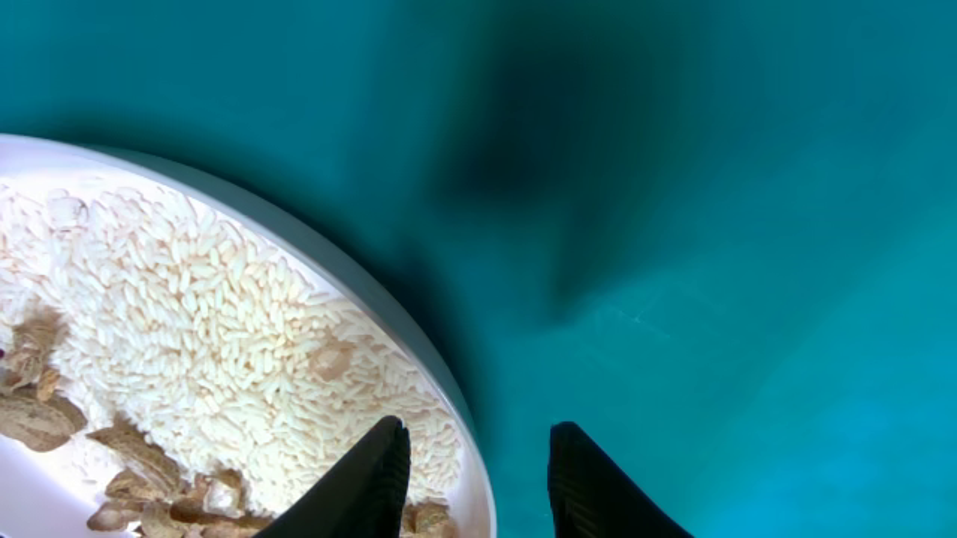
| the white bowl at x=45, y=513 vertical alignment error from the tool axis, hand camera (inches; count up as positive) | -3.1 |
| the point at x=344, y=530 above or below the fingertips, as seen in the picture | below |
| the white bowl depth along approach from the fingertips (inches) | 1.7 |
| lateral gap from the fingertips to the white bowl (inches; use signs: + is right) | -5.9 |
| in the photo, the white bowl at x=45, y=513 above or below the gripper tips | below |
